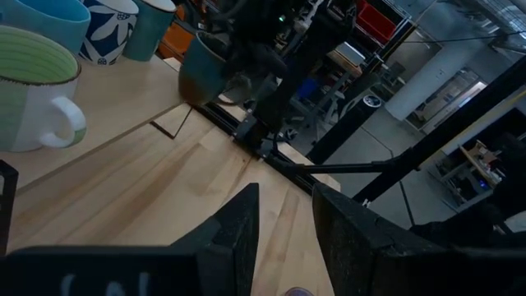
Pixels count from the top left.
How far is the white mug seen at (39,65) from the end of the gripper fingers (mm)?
About 307 mm.
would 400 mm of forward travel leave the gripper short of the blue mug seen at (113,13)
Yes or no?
No.
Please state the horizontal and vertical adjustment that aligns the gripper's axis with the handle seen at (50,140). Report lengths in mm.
Left: 230 mm and down: 27 mm.
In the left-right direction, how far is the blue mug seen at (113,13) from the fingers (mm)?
Left: 234 mm.
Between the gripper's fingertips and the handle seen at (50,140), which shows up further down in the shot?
The gripper's fingertips.
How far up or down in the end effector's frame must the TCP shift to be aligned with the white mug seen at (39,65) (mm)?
Up: 45 mm.
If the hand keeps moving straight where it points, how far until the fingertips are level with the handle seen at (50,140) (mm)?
About 160 mm.
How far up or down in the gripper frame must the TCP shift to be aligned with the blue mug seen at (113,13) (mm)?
Up: 113 mm.
